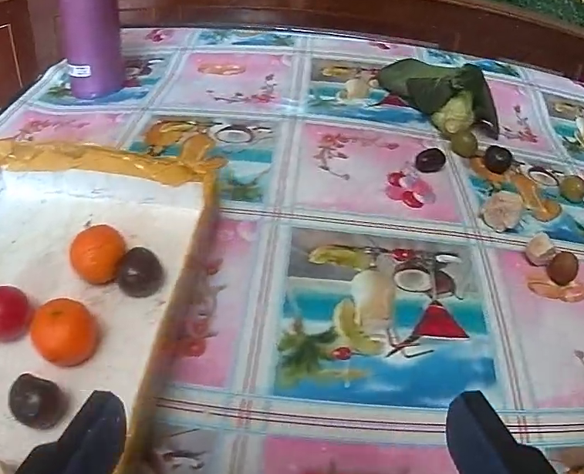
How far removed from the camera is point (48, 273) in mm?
268

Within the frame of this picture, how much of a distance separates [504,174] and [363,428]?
288 millimetres

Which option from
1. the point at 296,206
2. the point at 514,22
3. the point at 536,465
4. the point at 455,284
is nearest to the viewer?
the point at 536,465

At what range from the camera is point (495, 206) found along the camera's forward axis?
0.32 metres

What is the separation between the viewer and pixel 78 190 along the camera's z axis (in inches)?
12.36

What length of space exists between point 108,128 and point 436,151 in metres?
0.29

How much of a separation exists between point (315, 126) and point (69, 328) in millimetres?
292

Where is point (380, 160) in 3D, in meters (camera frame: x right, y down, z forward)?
(0.075, -0.065, 0.393)

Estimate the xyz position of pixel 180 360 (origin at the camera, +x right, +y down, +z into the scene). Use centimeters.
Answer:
(-5.7, 6.3, 23.4)

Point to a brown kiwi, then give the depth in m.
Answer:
[564, 268], 0.284 m

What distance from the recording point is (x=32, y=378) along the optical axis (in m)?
0.19

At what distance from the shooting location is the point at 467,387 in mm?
232

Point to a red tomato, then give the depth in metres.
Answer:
[3,312], 0.217 metres

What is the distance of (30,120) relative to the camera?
0.42 metres

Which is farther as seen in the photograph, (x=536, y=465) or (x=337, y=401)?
(x=337, y=401)

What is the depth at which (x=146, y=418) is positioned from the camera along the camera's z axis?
0.604 ft

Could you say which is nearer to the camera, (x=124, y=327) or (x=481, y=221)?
(x=124, y=327)

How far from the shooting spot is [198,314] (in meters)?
0.26

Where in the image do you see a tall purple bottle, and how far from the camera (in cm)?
(92, 0), 40.1 cm

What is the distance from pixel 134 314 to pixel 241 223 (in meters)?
0.10
